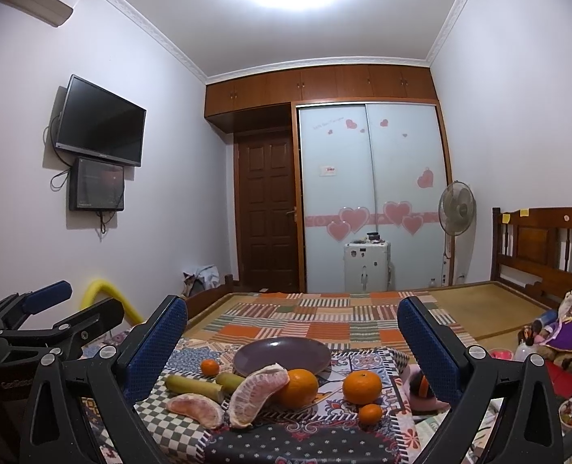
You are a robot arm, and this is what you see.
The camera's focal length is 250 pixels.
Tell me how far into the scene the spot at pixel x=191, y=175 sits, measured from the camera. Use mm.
2363 millimetres
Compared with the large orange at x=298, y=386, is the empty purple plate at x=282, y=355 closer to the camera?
No
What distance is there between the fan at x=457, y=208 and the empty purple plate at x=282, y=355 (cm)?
178.9 centimetres
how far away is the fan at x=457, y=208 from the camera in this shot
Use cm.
160.7 centimetres
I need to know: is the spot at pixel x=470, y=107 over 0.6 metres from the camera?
Yes
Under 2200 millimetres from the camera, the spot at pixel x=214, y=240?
No
